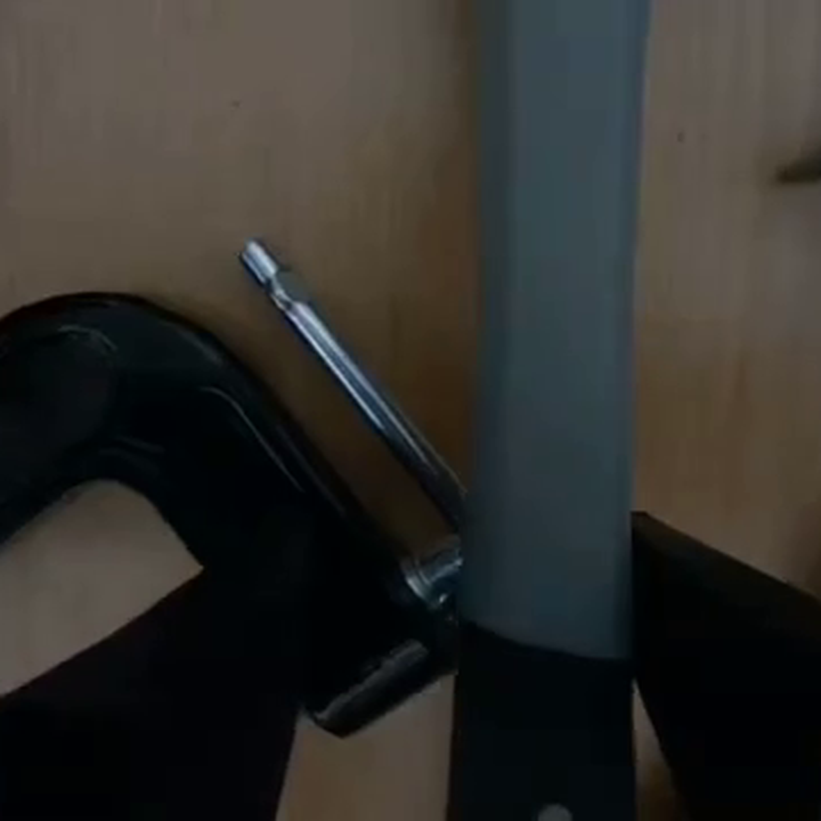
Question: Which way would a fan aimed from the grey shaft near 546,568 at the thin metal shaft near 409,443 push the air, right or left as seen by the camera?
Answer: left

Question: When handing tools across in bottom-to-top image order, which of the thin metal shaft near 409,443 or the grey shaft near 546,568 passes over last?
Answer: the thin metal shaft

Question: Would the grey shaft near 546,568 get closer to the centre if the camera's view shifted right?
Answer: yes

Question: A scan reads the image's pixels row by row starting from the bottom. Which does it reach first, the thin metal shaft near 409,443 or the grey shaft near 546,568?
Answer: the grey shaft

